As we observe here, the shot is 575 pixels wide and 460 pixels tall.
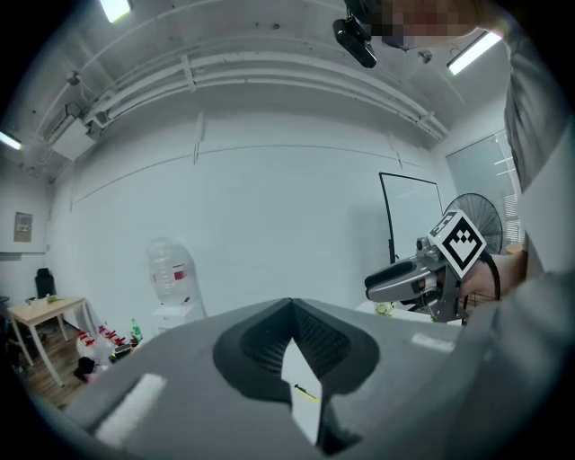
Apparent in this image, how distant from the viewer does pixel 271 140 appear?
115.6 centimetres

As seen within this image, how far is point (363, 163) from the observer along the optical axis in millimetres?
1320

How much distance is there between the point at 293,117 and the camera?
1.235 m

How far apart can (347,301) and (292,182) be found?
1215 mm

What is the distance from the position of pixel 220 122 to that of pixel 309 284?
1809mm

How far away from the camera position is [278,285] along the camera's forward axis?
3.477ft

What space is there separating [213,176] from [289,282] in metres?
1.111

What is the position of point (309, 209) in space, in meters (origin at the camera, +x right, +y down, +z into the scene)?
(0.178, -0.183, 1.153)

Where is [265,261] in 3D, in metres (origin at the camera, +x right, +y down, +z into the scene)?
(-0.186, 0.248, 1.057)

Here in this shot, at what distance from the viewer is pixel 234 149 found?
1.083 meters

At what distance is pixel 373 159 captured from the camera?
4.453 ft

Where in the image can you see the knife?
[305,392]

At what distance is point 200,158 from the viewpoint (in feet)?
3.355

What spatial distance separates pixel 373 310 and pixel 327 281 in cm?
48.8

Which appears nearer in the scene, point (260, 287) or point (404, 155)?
point (260, 287)

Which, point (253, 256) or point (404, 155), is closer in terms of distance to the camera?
point (253, 256)

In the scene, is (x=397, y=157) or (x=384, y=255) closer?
(x=384, y=255)

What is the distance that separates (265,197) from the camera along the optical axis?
109.6 centimetres
